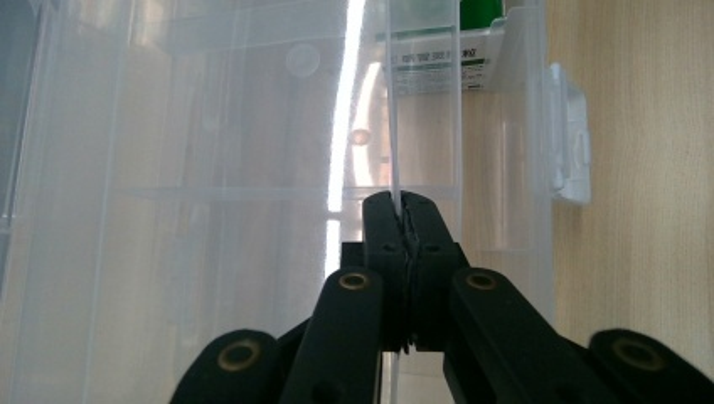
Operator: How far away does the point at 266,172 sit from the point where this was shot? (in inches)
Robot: 8 in
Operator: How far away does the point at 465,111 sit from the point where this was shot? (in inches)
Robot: 11 in
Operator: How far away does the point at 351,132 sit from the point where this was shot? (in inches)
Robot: 8 in
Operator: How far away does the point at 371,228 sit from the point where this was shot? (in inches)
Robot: 4 in
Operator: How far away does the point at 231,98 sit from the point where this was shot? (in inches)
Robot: 9 in
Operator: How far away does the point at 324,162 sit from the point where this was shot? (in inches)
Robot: 8 in
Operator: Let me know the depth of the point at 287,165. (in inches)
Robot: 8 in
